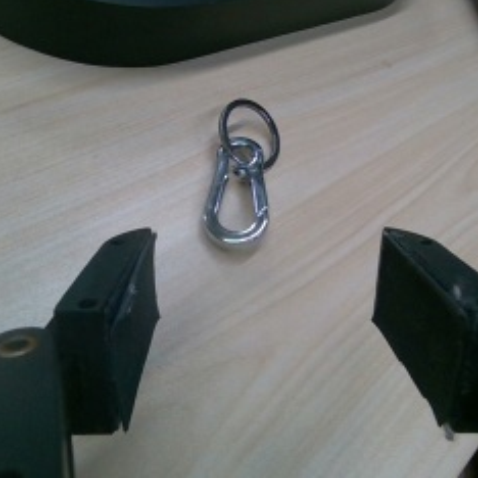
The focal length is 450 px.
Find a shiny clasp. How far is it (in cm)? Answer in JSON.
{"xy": [229, 237], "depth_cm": 15.6}
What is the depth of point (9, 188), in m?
0.144
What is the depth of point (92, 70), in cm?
17.7
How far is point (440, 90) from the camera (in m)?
0.251
